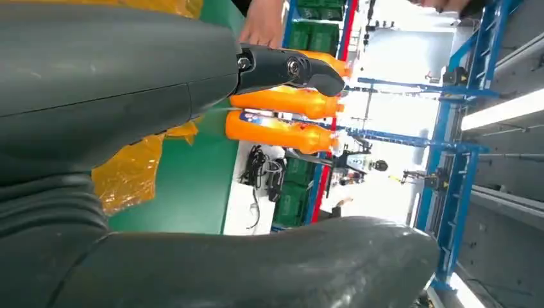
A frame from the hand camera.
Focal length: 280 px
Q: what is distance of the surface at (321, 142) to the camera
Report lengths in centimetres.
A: The camera is 60 cm from the surface at (321, 142).
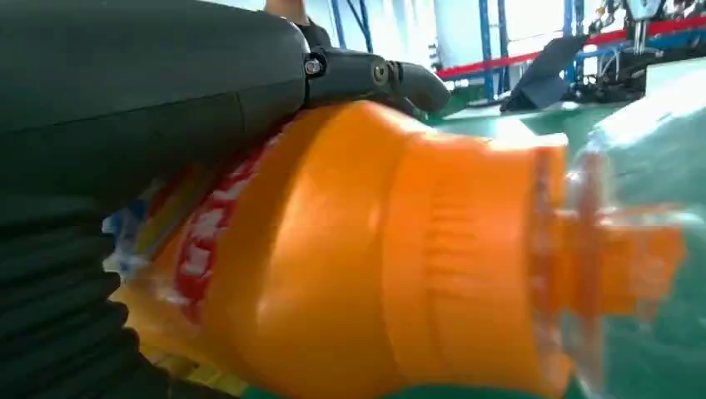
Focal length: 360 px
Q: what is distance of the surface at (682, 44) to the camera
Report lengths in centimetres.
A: The camera is 170 cm from the surface at (682, 44).
